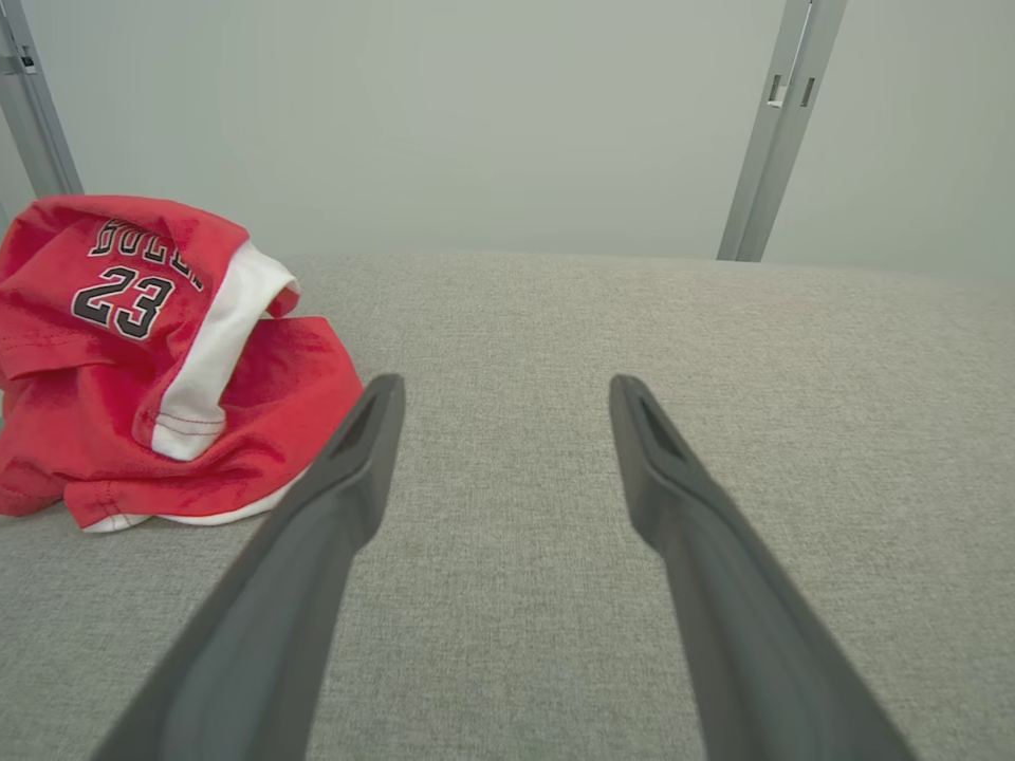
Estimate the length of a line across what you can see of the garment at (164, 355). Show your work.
Real size ≈ 13.4 cm
Opposite edges: (163, 516), (166, 201)
Size in pixels = √((166 − 163)² + (516 − 201)²) = 315 px
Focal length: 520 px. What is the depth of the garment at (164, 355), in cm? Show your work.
Depth = focal length × real size / size in pixels = 520 × 13.4 / 315 = 22.1 cm
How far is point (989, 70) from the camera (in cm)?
62.0
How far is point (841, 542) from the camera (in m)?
0.212
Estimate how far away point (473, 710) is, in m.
0.166
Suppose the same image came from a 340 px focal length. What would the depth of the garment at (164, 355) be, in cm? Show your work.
Depth = focal length × real size / size in pixels = 340 × 13.4 / 315 = 14.5 cm
